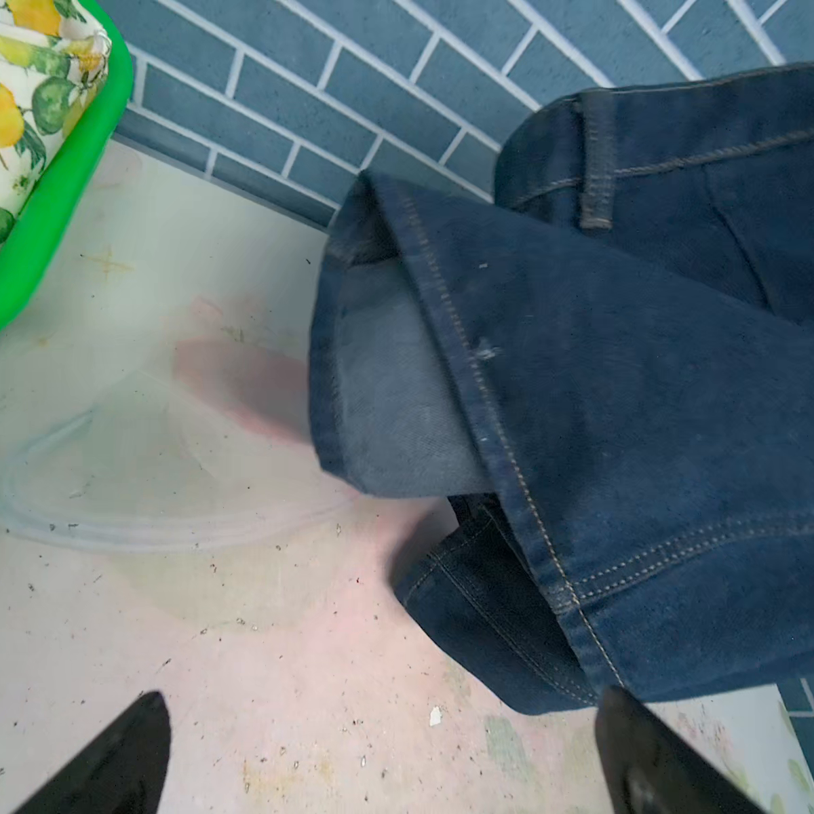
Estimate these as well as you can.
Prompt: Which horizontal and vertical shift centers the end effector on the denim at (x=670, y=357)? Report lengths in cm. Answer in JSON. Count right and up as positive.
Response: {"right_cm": 10.8, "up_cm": 3.2}

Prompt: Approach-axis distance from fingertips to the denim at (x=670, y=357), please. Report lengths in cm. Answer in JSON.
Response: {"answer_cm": 10.2}

